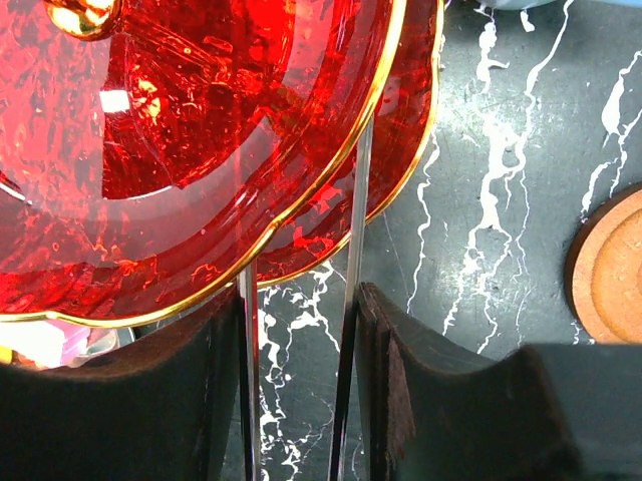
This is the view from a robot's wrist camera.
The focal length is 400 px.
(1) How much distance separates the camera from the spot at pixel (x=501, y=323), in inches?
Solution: 9.5 in
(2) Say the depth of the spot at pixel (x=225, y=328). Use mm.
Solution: 112 mm
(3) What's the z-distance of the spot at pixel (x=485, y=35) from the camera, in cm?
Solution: 20.5 cm
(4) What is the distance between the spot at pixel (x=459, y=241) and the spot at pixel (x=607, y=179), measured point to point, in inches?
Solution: 3.3 in
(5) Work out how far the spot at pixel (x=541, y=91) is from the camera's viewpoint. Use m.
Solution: 0.208 m
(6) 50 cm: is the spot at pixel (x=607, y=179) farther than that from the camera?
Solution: no
